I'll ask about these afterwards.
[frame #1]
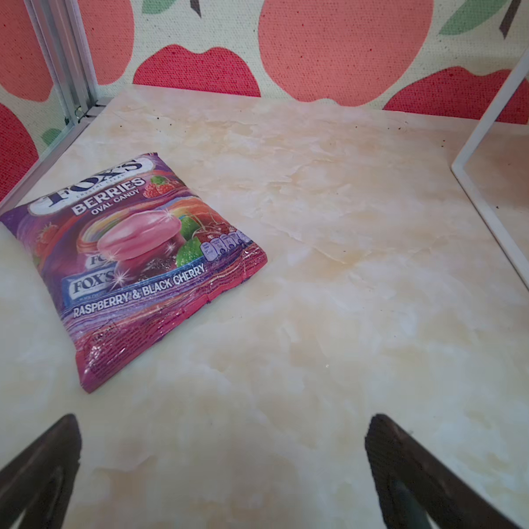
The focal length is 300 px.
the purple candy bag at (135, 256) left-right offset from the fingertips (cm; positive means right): -5.1
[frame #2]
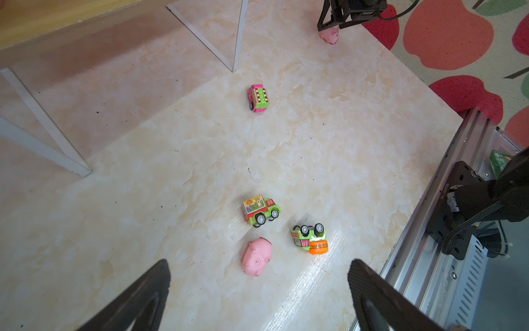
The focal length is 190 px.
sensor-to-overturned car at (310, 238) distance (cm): 26.1
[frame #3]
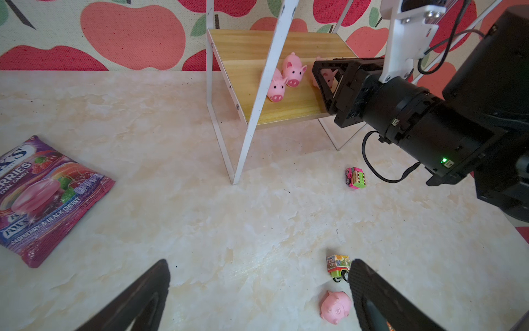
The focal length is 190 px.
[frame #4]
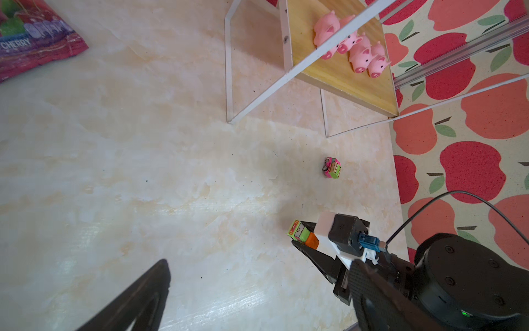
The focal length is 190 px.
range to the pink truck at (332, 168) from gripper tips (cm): 38.6
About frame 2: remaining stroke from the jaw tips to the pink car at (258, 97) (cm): 26.8
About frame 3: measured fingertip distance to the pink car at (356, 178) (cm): 37.3
